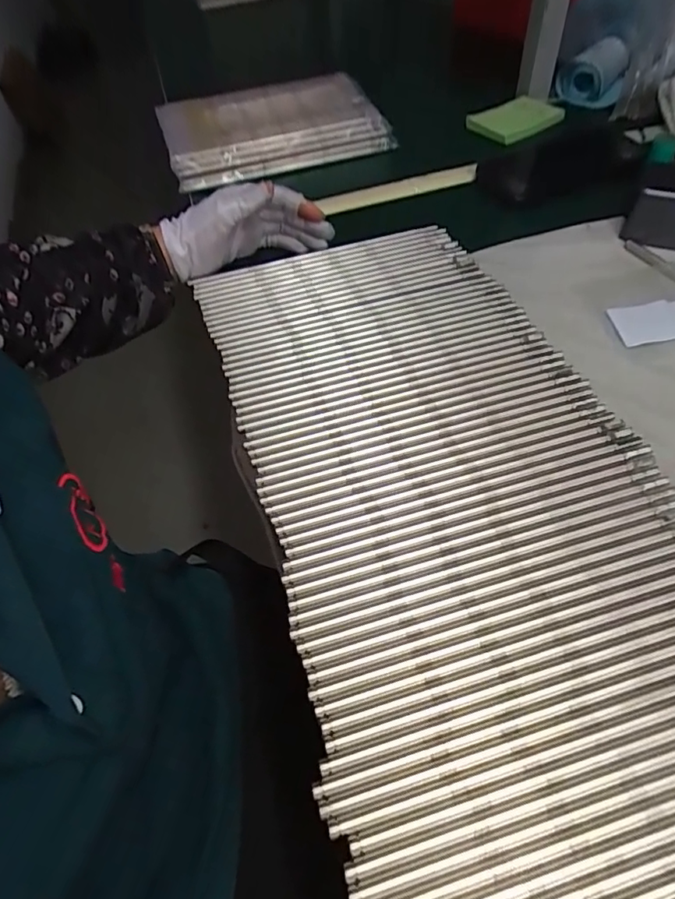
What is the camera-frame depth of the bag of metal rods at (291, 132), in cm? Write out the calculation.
Opposite edges: (167, 150), (376, 107)
Real size across the view ≈ 25.7 cm
Size in pixels = √((376 - 167)² + (150 - 107)²) = 213 px
Focal length ≈ 530 px
Depth = focal length · real size / size in pixels = 530 · 25.7 / 213 = 63.9 cm
